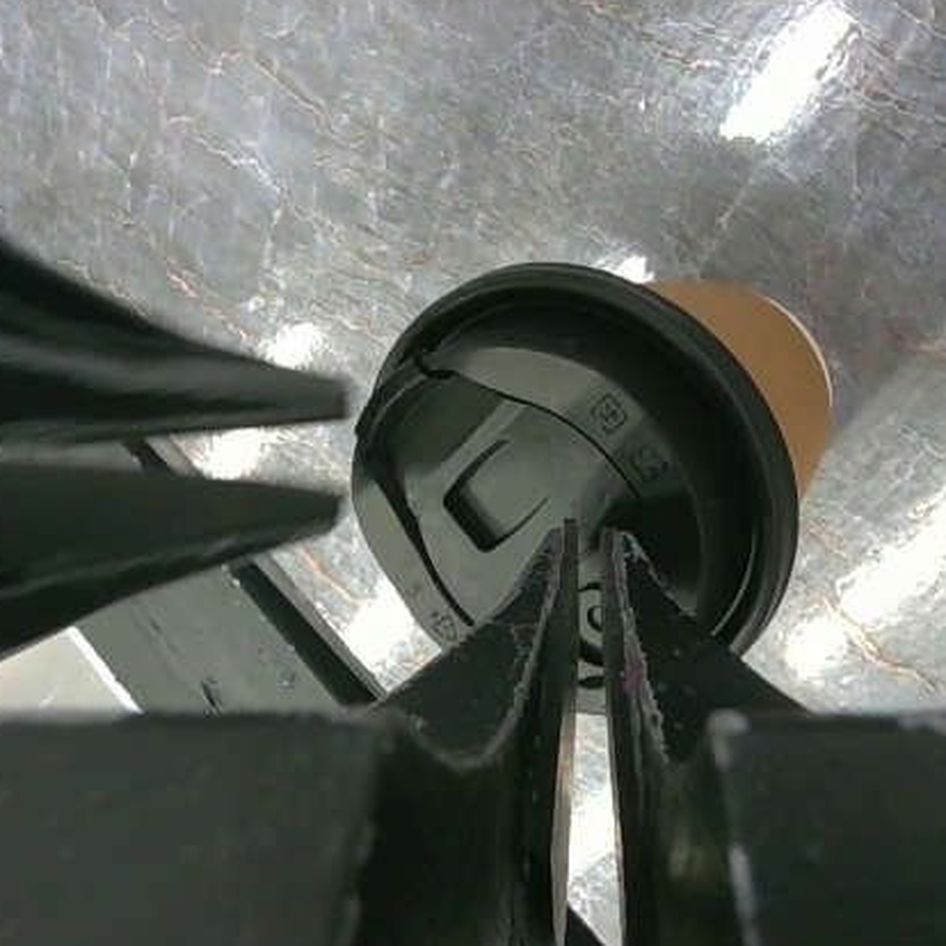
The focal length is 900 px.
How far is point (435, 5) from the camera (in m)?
0.261
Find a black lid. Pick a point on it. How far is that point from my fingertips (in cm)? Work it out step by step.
Where the fingertips would meet: pixel (589, 552), depth ~ 14.9 cm
Black lid: pixel (551, 396), depth ~ 14.9 cm
Forward = object depth - fingertip depth = 14.9 - 14.9 = 0.0 cm
Right of the fingertips ~ -0.6 cm
Down from the fingertips ~ -2.6 cm
Distance = sqrt(forward**2 + right**2 + down**2) = sqrt(0.0**2 + (-0.6)**2 + (-2.6)**2) = 2.7 cm
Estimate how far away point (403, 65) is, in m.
0.272
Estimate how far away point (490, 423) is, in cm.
15.7
